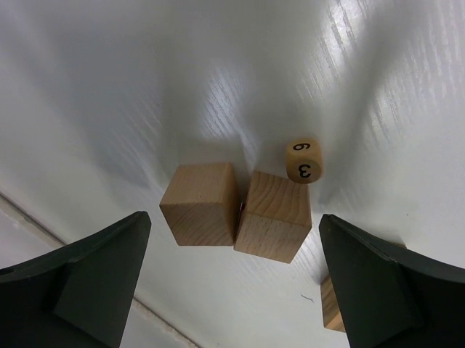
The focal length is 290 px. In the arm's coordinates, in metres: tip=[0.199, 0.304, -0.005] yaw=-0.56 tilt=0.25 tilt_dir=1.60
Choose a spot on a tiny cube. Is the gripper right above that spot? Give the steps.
Tiny cube: pixel (200, 201)
Where the gripper would land: (232, 218)
Gap right in the image ≈ -0.012 m
Gap up in the image ≈ 0.023 m
Image right, in the arm's axes = (cos(yaw), sin(yaw)) = (cos(-0.56), sin(-0.56)) = (0.847, -0.531)
Image up, in the arm's axes = (-sin(yaw), cos(yaw)) = (0.531, 0.847)
Move = gap right * image right + gap up * image up = -0.012 * (0.847, -0.531) + 0.023 * (0.531, 0.847) = (0.002, 0.026) m
Target = tip + move = (0.199, 0.304) + (0.002, 0.026) = (0.201, 0.330) m
Length of the move = sqrt(0.002^2 + 0.026^2) = 0.026 m
Lined up (within 0.02 m)? 0.026 >= 0.02, so no
